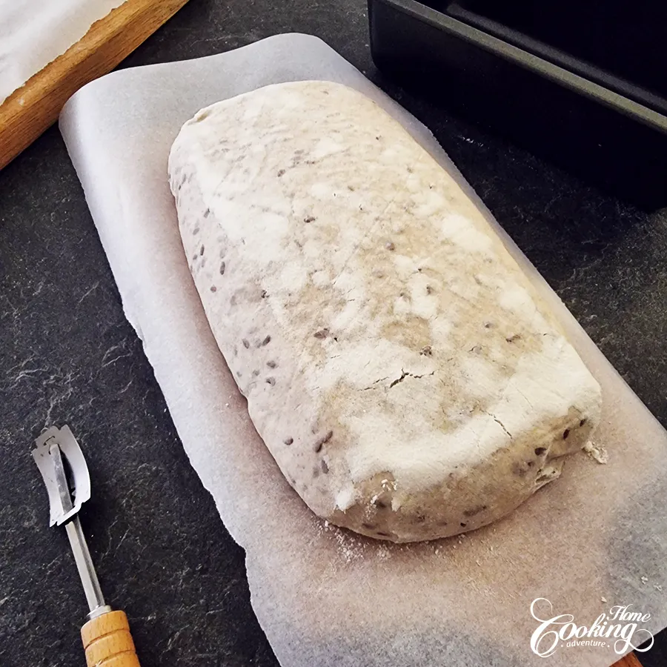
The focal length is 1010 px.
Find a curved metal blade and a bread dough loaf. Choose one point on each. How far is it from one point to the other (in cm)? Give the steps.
Curved metal blade: pixel (56, 473), depth ≈ 44.8 cm
Bread dough loaf: pixel (373, 315), depth ≈ 41.4 cm
Difference in the image plane ≈ 15.6 cm
Depth difference = 44.8 - 41.4 = 3.4 cm
Total distance = sqrt(difference in the image plane^2 + depth difference^2) = sqrt(15.6^2 + 3.4^2) = 16.0 cm
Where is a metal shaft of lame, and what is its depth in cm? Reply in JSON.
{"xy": [77, 537], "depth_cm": 43.7}
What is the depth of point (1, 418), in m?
0.47
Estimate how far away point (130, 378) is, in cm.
48.2
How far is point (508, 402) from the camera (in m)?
0.40
